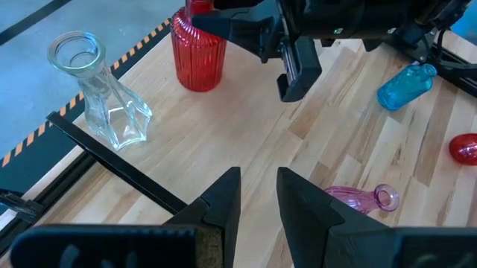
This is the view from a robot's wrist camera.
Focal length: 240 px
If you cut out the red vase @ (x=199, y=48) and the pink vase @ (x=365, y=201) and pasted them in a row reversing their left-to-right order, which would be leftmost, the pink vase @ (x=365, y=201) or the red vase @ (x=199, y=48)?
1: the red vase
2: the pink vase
2
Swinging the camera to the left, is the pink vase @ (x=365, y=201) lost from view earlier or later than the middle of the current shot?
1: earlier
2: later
1
